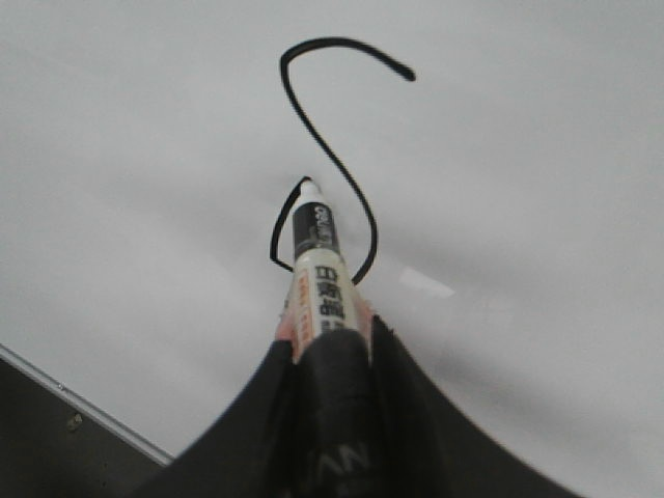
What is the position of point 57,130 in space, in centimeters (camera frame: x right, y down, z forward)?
(-13.3, -5.3, 25.3)

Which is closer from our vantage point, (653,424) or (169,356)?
(653,424)

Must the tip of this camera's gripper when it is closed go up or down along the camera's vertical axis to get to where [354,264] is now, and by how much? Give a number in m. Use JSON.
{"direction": "up", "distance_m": 0.020}

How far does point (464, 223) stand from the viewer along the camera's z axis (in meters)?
0.192

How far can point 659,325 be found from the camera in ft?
0.586

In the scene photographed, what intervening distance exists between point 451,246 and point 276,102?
90 millimetres

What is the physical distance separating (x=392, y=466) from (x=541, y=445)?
173 millimetres

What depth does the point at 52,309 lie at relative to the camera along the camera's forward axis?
1.030 ft

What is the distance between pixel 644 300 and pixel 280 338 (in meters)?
0.131

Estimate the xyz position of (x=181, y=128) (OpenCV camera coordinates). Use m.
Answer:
(-0.065, -0.048, 0.227)

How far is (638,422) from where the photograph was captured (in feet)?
0.634

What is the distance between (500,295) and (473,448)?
0.134m

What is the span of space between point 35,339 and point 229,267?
6.87 inches

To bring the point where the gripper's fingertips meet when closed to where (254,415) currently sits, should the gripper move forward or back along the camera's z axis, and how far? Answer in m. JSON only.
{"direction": "back", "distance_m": 0.035}

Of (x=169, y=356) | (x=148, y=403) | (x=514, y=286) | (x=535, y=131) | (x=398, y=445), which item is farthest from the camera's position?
(x=148, y=403)

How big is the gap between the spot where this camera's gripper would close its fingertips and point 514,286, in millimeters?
103

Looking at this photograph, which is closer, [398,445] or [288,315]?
[398,445]

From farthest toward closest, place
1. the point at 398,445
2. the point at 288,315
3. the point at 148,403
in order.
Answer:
the point at 148,403 > the point at 288,315 > the point at 398,445

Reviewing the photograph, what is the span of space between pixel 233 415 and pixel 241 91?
0.156m

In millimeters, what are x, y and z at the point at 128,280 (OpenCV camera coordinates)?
(-108, 23, 277)

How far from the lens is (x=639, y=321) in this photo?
181mm

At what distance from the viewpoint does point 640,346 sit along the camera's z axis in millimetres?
184

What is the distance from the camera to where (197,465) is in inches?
2.68

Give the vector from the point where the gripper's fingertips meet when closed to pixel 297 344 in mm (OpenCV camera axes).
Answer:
(-10, -7, 2)

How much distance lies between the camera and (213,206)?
23.4cm

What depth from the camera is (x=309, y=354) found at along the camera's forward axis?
104 mm
